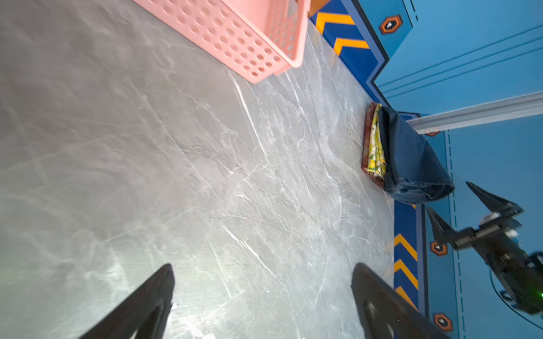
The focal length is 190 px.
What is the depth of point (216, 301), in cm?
23.4
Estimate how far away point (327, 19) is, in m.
0.447
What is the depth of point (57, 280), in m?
0.151
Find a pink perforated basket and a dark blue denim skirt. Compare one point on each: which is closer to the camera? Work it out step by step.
Pink perforated basket: pixel (223, 44), depth ≈ 22.5 cm
Dark blue denim skirt: pixel (411, 158), depth ≈ 51.0 cm
Comparison: 22.5 < 51.0
Closer to the camera: pink perforated basket
